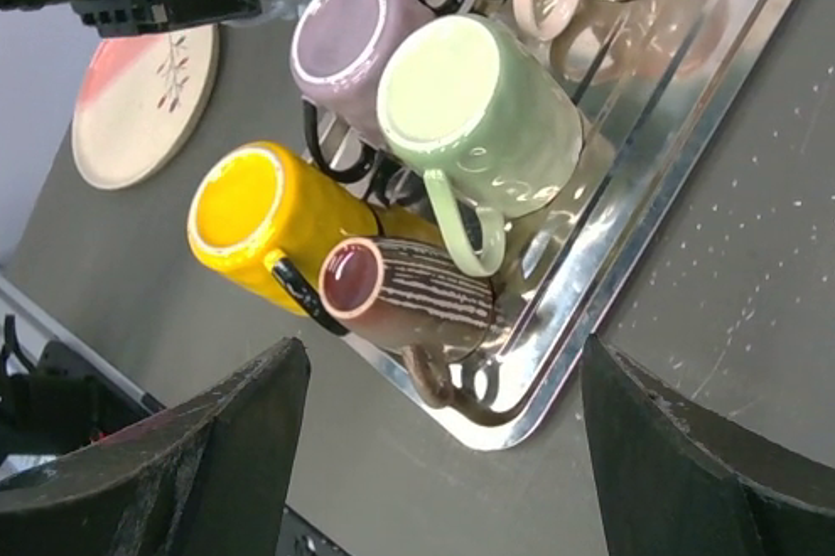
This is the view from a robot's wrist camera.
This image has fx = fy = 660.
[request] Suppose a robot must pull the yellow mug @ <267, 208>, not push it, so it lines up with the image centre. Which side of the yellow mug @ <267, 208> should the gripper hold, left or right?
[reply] Right.
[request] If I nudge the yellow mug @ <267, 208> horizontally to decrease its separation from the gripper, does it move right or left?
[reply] Right.
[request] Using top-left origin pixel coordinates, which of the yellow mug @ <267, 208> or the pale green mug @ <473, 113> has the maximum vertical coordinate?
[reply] The yellow mug.
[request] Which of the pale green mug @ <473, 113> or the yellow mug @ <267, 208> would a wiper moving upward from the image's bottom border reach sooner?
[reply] The yellow mug.
